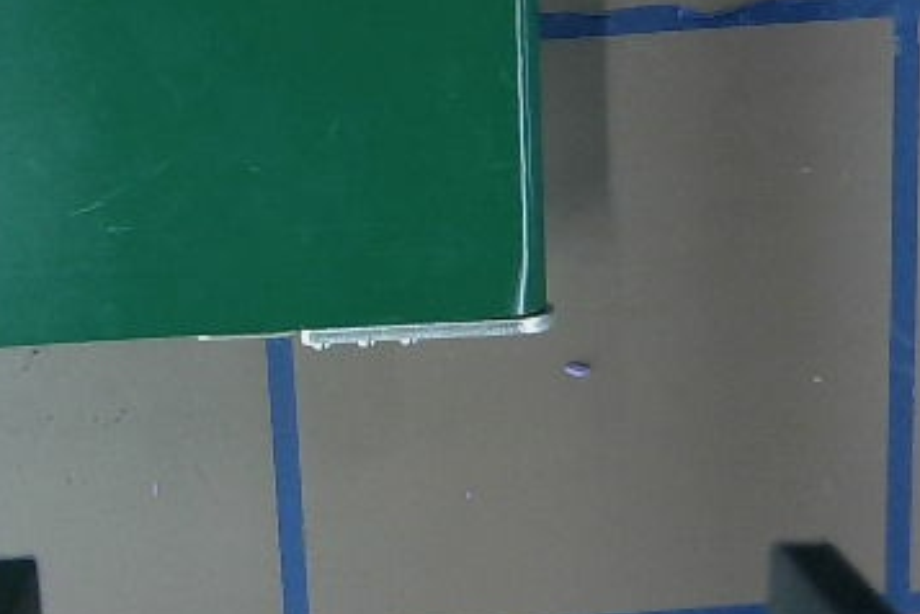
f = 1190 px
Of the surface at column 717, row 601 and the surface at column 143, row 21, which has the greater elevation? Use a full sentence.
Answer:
Of the surface at column 717, row 601 and the surface at column 143, row 21, the surface at column 143, row 21 is higher.
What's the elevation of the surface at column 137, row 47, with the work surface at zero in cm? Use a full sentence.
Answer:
Measured up from the work surface, the surface at column 137, row 47 is at 6.7 cm.
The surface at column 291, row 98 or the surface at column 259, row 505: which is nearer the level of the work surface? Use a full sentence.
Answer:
The one that's lower is the surface at column 259, row 505.
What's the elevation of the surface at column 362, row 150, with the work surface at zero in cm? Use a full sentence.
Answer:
Measured up from the work surface, the surface at column 362, row 150 is at 6.9 cm.
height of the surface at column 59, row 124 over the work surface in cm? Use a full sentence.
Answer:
The surface at column 59, row 124 is 6.7 cm above the work surface.
